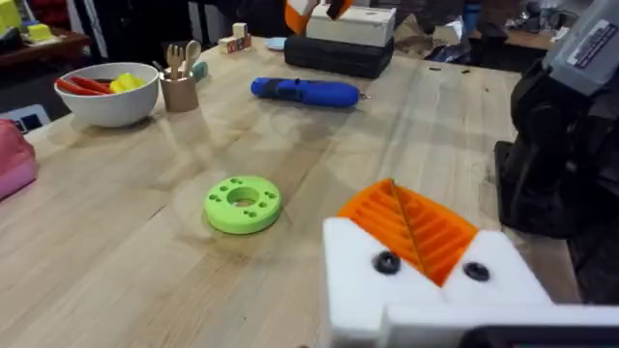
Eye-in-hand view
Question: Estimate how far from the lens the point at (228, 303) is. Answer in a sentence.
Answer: The range from the camera to the point at (228, 303) is 322 millimetres.

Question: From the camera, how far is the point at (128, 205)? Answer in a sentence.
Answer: The point at (128, 205) has a depth from the camera of 428 millimetres.

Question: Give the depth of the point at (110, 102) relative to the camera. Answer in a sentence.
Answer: Relative to the camera, the point at (110, 102) sits at a depth of 522 millimetres.

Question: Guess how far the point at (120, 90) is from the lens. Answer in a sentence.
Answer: Along the camera's viewing axis, the point at (120, 90) is 583 millimetres out.

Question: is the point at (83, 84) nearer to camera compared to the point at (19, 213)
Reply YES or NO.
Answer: NO.

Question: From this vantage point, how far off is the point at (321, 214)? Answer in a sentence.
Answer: The estimated depth of the point at (321, 214) from the camera is 422 millimetres.

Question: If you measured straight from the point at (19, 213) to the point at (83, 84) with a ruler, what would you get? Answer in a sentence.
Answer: A straight line from the point at (19, 213) to the point at (83, 84) would be 255 millimetres long.

